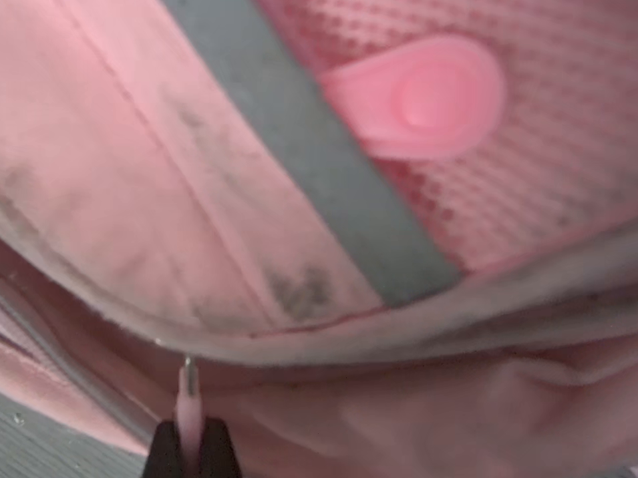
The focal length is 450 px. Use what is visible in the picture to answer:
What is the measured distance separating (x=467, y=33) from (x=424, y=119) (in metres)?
0.011

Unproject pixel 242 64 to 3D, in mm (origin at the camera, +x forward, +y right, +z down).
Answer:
(60, -11, -23)

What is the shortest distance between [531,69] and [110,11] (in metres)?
0.057

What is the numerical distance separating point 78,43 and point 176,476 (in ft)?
0.223

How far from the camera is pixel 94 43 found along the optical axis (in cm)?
6.1

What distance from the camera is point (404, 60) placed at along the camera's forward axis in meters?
0.061

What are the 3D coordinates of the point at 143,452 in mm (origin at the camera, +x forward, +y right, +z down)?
(124, -49, 56)

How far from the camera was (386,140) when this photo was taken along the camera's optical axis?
0.066 metres

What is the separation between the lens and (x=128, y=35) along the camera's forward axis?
5.9 centimetres

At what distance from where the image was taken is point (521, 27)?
62mm

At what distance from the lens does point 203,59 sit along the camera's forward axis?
0.059 meters

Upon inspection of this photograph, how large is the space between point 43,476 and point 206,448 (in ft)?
0.440

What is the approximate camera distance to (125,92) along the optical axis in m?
0.065

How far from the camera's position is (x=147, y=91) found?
0.209 feet

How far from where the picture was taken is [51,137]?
2.70 inches

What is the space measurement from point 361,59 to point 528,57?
0.020 meters

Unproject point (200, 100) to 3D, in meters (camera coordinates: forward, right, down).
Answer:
(0.063, -0.018, -0.019)
